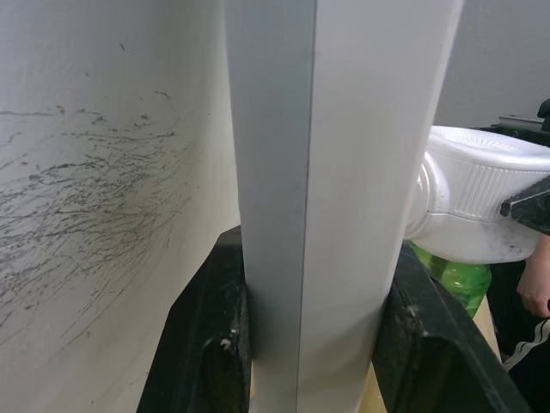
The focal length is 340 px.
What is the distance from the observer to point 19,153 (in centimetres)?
8.4

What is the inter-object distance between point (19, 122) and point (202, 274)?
0.197ft

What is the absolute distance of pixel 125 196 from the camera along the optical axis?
0.128 metres

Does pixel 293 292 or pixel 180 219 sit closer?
pixel 293 292

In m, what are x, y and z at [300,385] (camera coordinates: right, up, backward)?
(0.005, -0.039, -0.073)

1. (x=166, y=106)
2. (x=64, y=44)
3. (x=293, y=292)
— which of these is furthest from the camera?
(x=166, y=106)

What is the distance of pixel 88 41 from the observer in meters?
0.093

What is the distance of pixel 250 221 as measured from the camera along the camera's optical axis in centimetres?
5.8

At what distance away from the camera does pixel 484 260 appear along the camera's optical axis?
0.106 metres

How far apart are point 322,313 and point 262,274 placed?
0.53 inches

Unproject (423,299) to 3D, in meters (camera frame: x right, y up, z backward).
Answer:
(0.027, -0.017, -0.060)

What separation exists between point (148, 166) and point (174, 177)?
0.023m

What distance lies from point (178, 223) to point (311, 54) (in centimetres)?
14.2

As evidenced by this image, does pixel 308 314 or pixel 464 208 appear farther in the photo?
pixel 464 208

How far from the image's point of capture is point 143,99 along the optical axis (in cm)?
12.2

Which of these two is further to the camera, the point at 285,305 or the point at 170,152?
the point at 170,152

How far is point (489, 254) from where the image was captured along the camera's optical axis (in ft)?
0.341

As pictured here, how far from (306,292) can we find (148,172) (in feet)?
0.330

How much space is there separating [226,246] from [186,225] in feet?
0.382

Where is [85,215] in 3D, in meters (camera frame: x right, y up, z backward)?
(-0.063, -0.003, -0.112)

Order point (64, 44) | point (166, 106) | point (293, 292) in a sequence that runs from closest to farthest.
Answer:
point (293, 292), point (64, 44), point (166, 106)

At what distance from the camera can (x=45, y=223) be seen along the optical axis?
0.097 m

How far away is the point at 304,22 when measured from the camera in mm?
46
